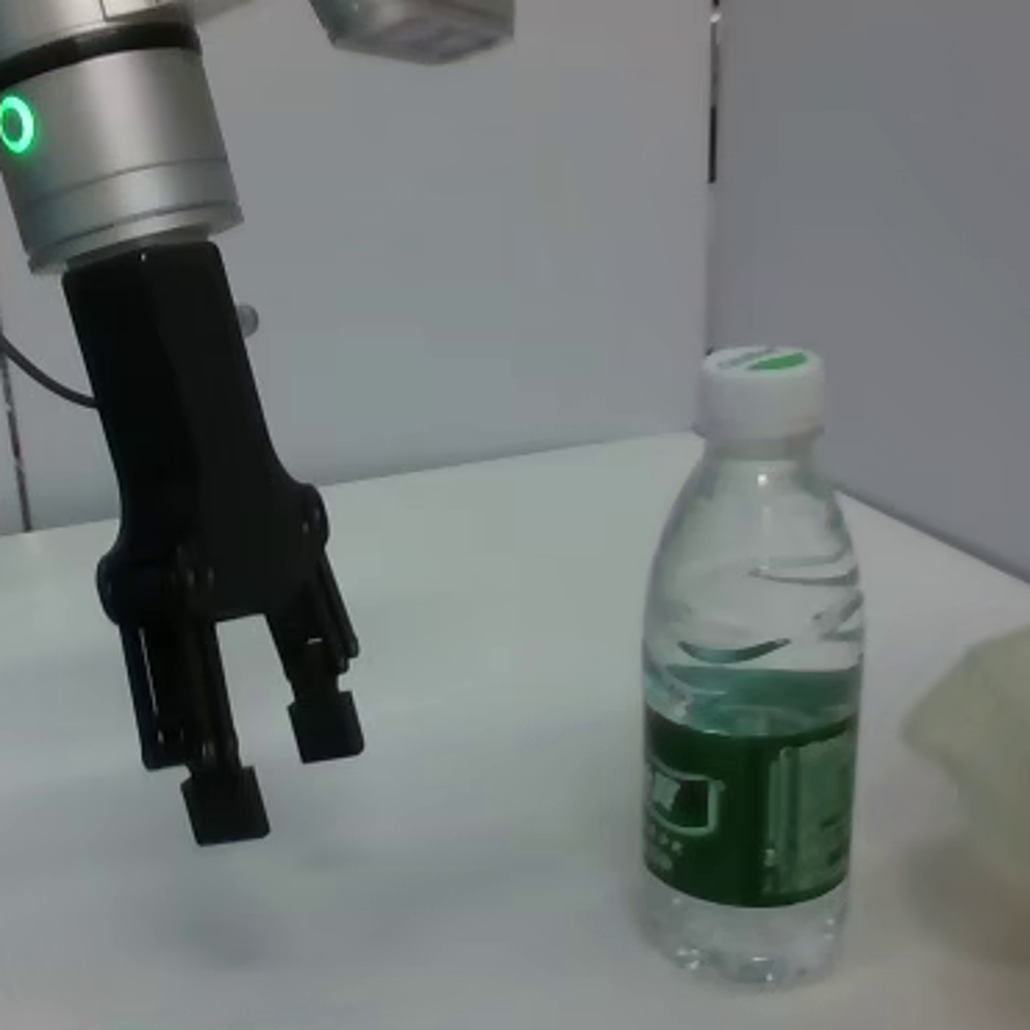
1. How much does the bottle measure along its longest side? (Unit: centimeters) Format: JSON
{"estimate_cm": 18.1}
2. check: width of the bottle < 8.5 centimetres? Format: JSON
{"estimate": true}
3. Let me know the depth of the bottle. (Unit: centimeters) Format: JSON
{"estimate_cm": 44.8}
